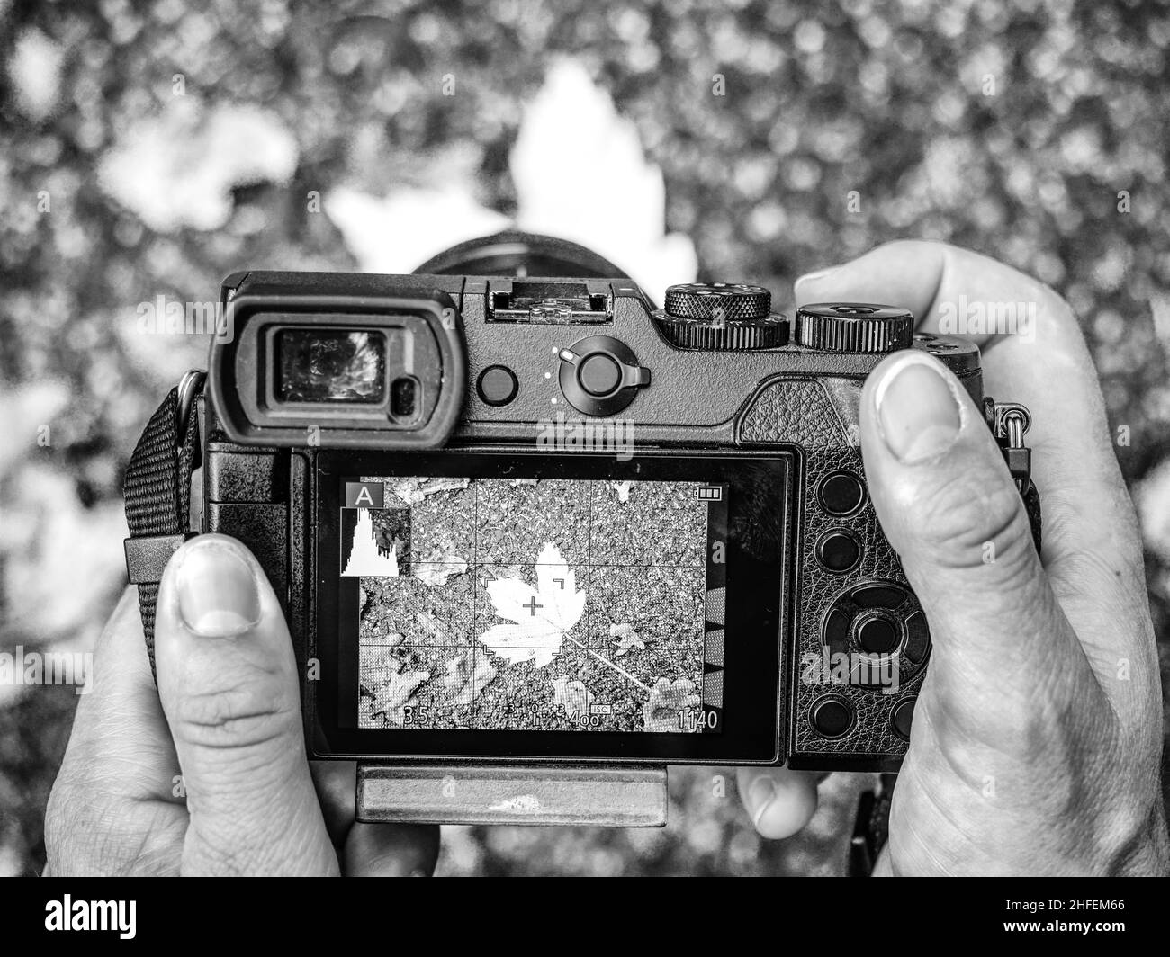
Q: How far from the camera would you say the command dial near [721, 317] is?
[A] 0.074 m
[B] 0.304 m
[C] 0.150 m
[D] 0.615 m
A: [B]
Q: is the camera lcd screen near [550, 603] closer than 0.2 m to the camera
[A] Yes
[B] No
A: [B]
